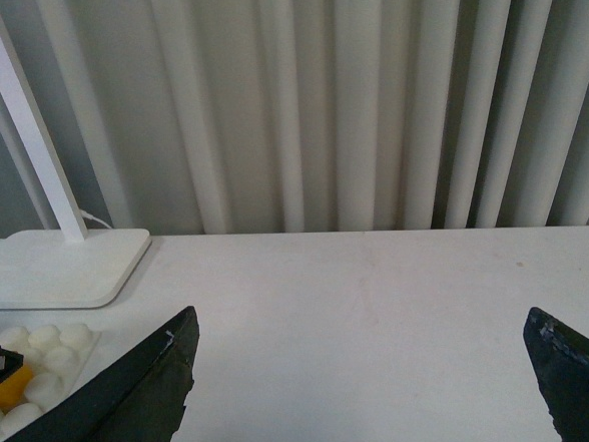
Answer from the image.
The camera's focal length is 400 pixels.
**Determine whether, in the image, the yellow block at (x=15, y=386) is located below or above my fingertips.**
Below

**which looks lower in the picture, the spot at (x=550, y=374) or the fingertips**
The spot at (x=550, y=374)

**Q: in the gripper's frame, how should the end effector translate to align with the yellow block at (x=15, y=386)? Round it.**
Left by 28 cm, down by 22 cm

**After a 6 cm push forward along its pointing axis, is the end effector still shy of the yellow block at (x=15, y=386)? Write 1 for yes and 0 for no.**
1

